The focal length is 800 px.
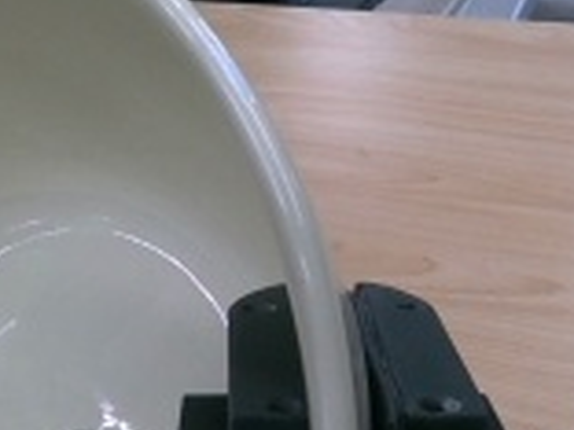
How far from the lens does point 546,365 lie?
28.2cm

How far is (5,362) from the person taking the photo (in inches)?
6.32

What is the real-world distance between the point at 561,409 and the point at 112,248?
0.579ft

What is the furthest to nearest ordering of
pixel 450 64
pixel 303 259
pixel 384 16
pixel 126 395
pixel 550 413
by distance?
1. pixel 384 16
2. pixel 450 64
3. pixel 550 413
4. pixel 126 395
5. pixel 303 259

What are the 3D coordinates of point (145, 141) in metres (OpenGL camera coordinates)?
(-0.023, 0.012, -0.131)

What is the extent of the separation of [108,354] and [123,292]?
0.01 m

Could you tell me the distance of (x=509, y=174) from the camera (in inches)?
15.03

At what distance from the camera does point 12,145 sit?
0.507ft

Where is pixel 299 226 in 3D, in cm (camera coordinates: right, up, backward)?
(0.1, -0.1, -7.9)

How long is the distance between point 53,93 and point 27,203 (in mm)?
34

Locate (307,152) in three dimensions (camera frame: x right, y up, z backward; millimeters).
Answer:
(10, 31, -419)

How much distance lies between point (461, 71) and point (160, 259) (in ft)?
1.17

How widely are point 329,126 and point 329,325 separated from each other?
365mm

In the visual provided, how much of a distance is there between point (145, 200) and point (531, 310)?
0.663 feet

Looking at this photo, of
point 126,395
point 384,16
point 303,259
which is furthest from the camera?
point 384,16

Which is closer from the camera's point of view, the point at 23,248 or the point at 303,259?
the point at 303,259

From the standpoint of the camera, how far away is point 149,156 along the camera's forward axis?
0.13 m

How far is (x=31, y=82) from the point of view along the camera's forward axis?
0.448ft

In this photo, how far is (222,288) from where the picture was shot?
0.14 metres

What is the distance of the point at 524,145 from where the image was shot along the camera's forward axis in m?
0.40

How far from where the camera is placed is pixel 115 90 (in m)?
0.12
